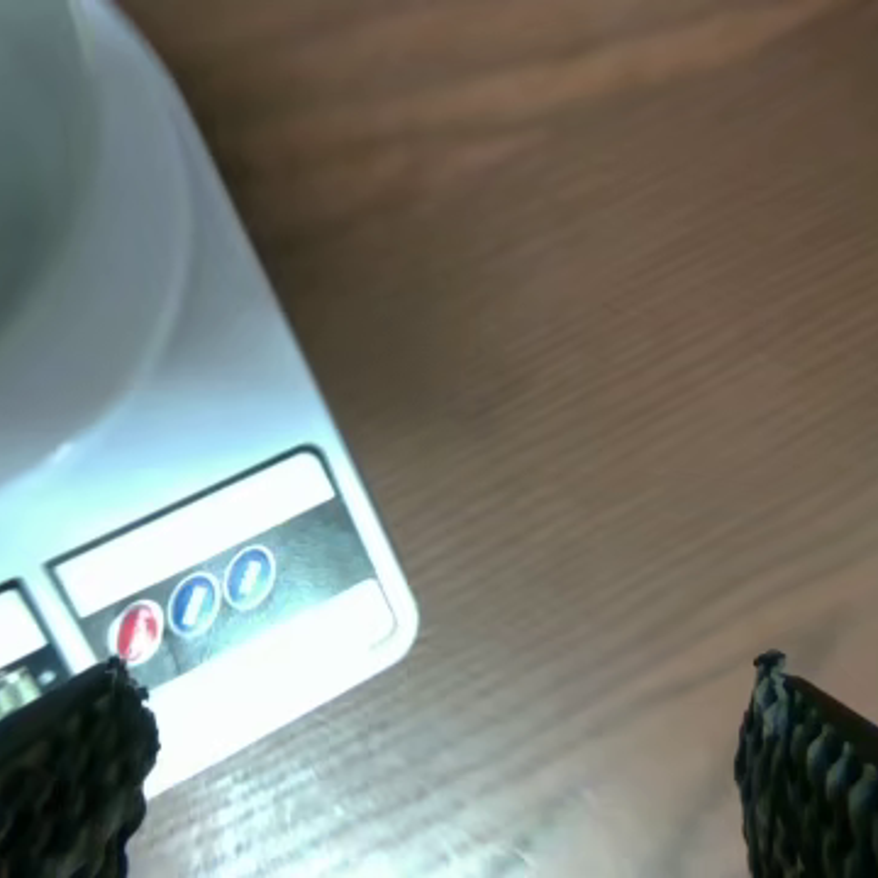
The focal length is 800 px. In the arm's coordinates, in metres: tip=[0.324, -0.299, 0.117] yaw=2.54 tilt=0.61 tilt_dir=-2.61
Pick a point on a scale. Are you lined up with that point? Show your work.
Scale: pixel (145, 528)
Going straight down, the gripper lands at: (324, 612)
Error right in the image: about -0.042 m
Error up in the image: about 0.021 m
Image right, in the arm's axes = (cos(yaw), sin(yaw)) = (cos(2.54), sin(2.54)) = (-0.824, 0.566)
Image up, in the arm's axes = (-sin(yaw), cos(yaw)) = (-0.566, -0.824)
Move = error right * image right + error up * image up = -0.042 * (-0.824, 0.566) + 0.021 * (-0.566, -0.824) = (0.023, -0.041) m
Goal = tip + move = (0.324, -0.299) + (0.023, -0.041) = (0.347, -0.340) m
Length of the move = sqrt(0.023^2 + (-0.041)^2) = 0.047 m
Lined up (within 0.02 m)? 0.047 >= 0.02, so no
